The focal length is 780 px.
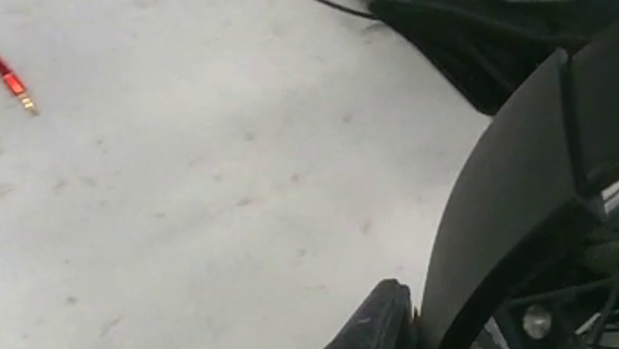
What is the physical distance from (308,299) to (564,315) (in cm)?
24.2

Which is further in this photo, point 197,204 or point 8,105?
point 197,204

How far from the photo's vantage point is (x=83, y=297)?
0.491 m

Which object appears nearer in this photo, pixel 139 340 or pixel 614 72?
pixel 614 72

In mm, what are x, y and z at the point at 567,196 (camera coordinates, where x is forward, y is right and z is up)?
(76, 26, -2)

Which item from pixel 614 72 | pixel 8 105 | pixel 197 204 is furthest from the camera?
pixel 197 204

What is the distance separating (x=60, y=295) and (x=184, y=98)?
0.144m

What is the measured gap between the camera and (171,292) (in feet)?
1.687

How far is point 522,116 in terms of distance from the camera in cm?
9.1

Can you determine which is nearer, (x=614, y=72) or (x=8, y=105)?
(x=614, y=72)

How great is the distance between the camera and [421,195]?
61.1 centimetres

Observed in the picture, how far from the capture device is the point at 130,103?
51.5cm

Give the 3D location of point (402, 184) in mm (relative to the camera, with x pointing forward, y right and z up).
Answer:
(604, 74, -8)

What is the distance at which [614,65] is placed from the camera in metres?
0.079

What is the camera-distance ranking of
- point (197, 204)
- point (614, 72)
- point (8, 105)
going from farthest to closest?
point (197, 204)
point (8, 105)
point (614, 72)

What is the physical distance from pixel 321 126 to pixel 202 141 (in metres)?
0.089

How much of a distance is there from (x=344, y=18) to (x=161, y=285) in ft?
0.772

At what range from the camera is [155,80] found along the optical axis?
52.4cm

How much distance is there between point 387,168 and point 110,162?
0.662 ft

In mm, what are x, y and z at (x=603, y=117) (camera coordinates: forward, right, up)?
(76, 30, 6)

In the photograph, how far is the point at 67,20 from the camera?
504 mm

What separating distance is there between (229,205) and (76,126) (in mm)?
105

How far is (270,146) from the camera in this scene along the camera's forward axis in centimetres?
55.6
